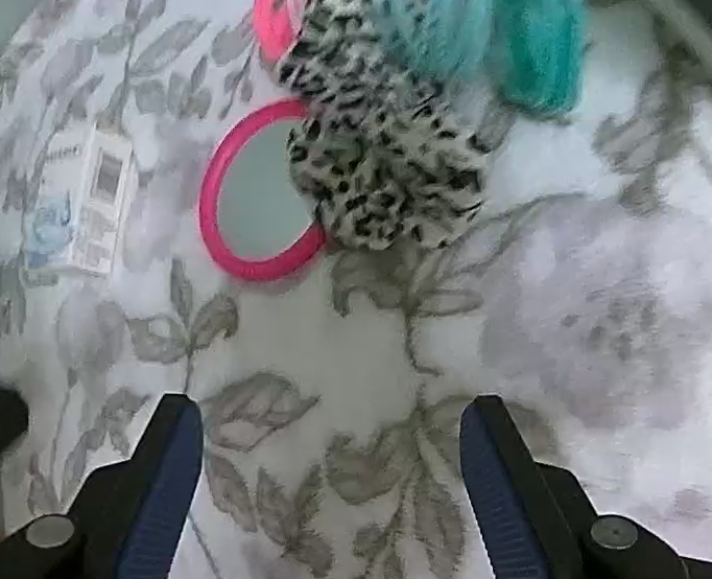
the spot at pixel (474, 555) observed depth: 6.7 in
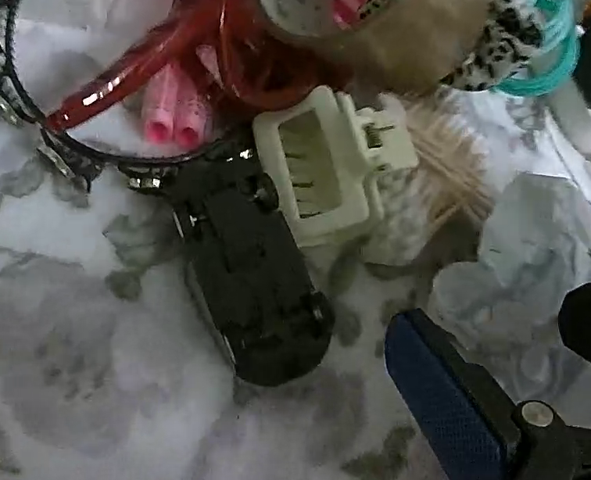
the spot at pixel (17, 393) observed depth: 5.7 in
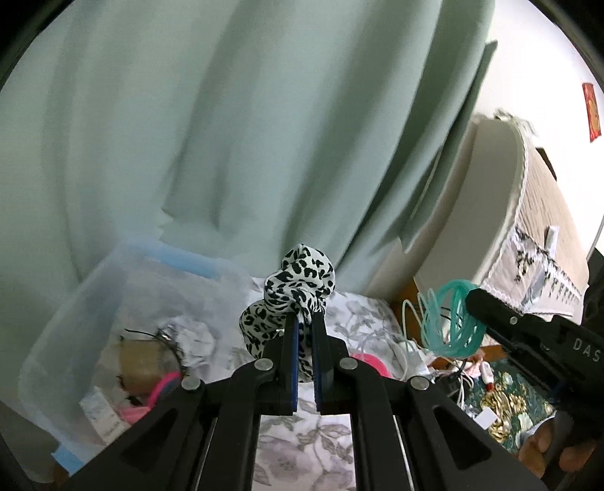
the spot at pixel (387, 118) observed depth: 11.9 in
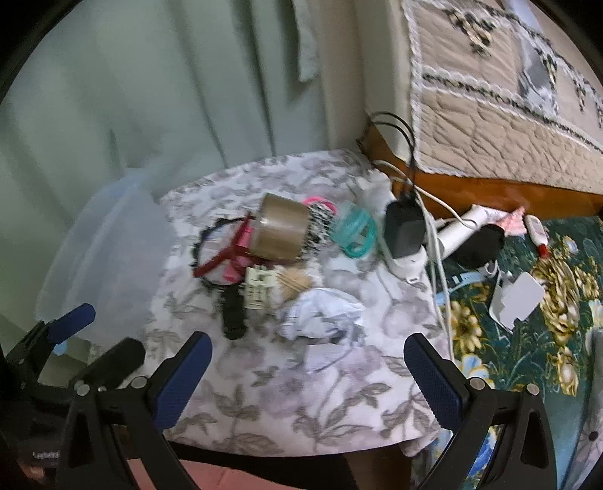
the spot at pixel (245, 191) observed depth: 17.8 in
